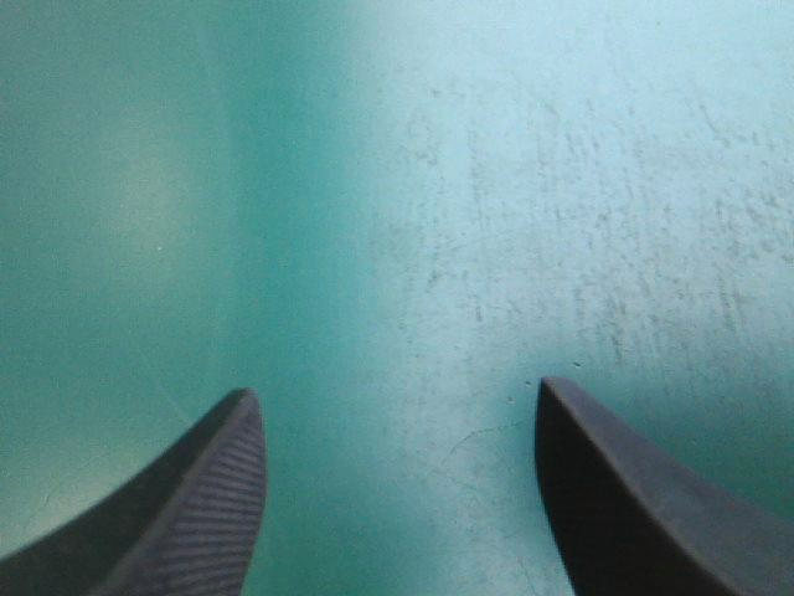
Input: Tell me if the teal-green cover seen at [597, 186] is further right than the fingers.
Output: yep
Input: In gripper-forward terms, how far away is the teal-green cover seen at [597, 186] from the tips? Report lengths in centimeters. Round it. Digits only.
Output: 27
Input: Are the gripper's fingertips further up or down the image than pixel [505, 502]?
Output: up
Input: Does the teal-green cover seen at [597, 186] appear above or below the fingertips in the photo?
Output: above
